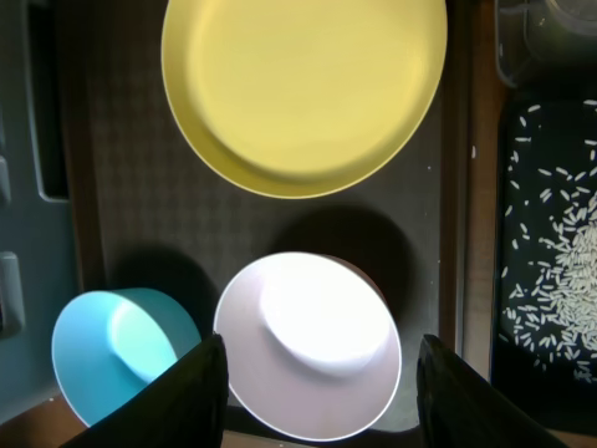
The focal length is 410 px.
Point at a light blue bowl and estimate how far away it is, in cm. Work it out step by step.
Pixel: (126, 331)
Edge pixels: (59, 384), (167, 296)
Size in the image = sqrt((167 - 59)**2 + (384 - 296)**2) = 139 px
Actual size ~ 10.9 cm
Depth = focal length * actual size / size in the image = 410 * 10.9 / 139 = 32.2 cm
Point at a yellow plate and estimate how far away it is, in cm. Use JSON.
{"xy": [302, 76], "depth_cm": 26.4}
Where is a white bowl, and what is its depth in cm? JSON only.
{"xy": [305, 325], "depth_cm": 28.9}
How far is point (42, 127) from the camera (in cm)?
30.4
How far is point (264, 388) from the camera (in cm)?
27.3
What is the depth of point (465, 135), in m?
0.241
